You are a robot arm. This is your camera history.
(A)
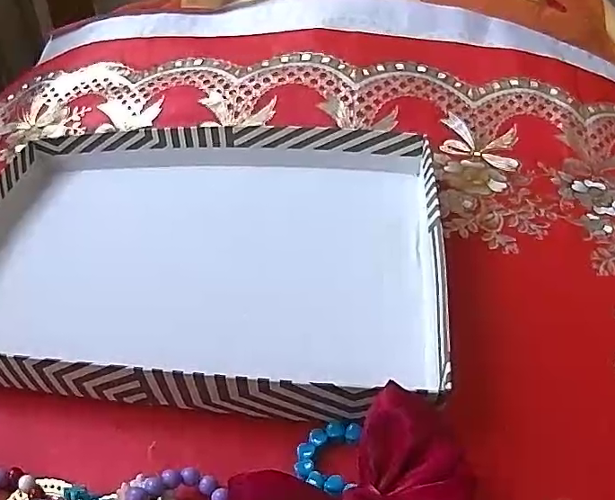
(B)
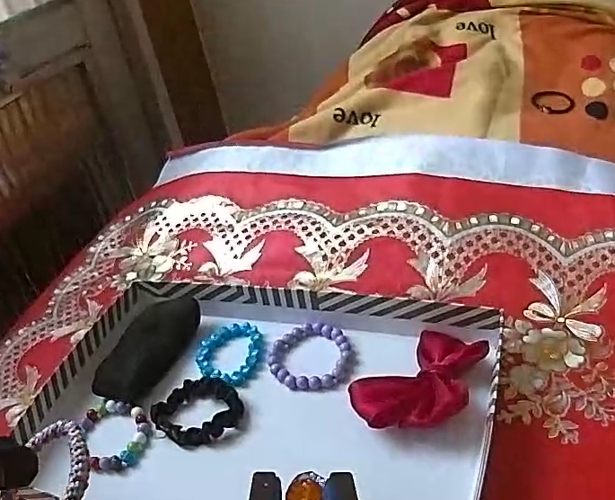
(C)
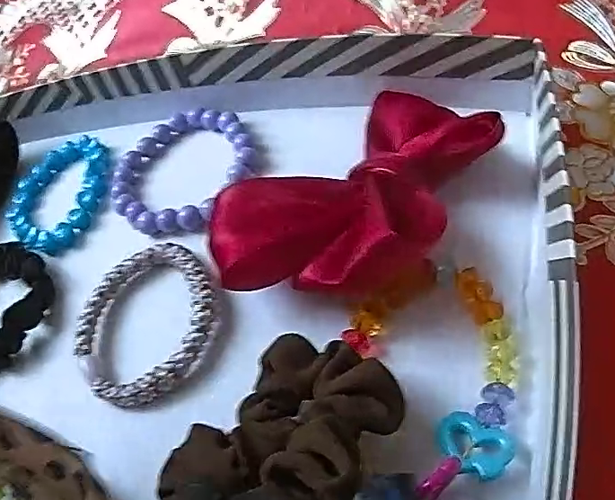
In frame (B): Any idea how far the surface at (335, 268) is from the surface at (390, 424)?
0.199 m
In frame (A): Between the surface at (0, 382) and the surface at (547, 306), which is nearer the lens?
the surface at (0, 382)
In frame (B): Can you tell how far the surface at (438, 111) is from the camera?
0.569 m
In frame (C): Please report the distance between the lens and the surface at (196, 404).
0.167 m
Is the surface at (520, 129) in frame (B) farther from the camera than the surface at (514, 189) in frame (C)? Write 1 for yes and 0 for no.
1
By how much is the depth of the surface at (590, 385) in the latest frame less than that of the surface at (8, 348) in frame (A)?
0.163 m
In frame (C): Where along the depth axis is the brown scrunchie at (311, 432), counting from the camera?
0.119 m
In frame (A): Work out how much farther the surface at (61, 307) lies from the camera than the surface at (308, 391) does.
0.087 m
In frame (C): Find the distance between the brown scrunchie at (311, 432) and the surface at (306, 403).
0.011 m
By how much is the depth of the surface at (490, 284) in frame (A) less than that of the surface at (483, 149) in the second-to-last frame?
0.182 m
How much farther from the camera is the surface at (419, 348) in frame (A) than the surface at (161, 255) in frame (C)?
0.098 m
